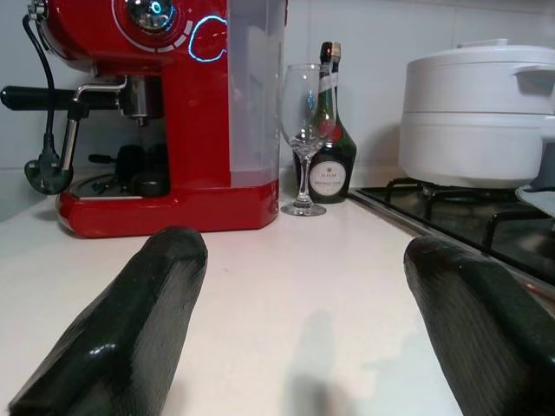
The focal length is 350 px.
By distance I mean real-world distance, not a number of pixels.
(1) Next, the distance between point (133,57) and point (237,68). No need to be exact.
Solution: ~102 millimeters
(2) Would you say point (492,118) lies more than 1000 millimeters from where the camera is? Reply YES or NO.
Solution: NO
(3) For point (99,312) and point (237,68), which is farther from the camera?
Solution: point (237,68)
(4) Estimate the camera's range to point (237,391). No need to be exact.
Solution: ~168 millimeters
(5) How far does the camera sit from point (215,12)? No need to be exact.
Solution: ~348 millimeters
